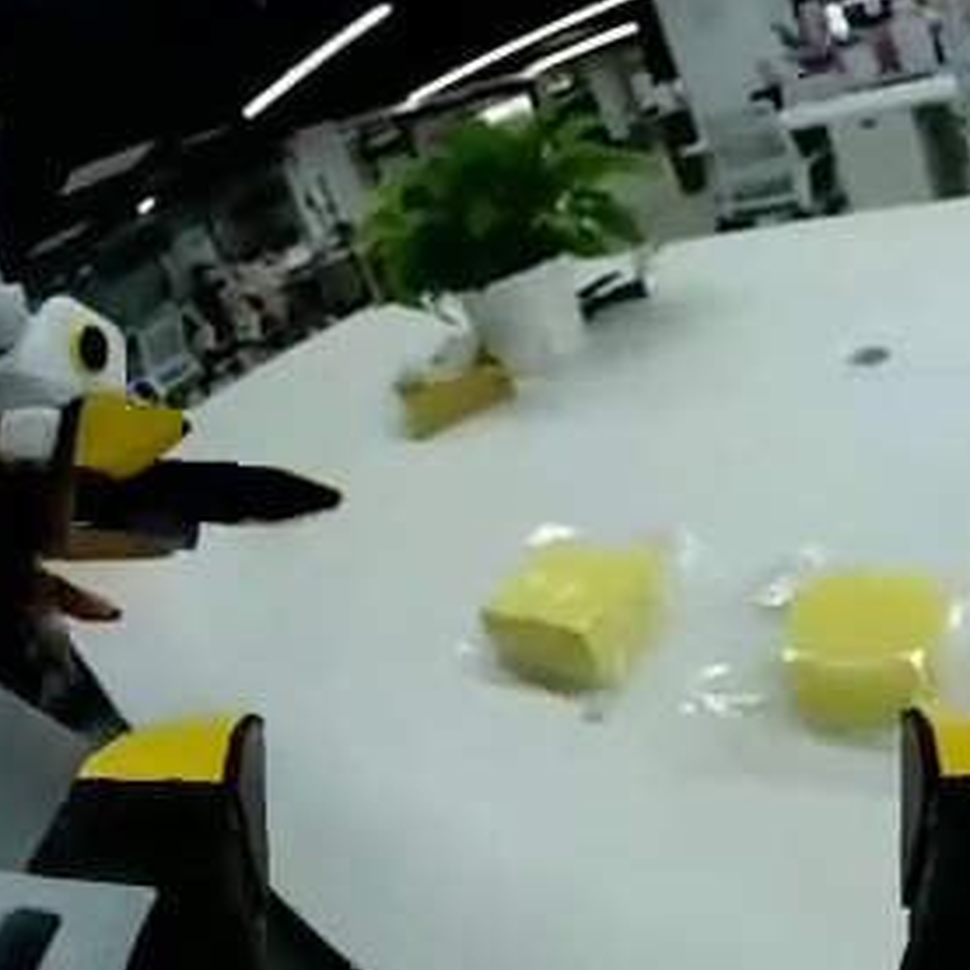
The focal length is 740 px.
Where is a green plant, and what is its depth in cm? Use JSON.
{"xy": [509, 197], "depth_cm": 84.8}
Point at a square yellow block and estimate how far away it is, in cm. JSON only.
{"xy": [859, 628], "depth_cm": 29.8}
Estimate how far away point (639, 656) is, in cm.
39.1
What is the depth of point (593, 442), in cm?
67.6
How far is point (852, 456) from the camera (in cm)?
49.7
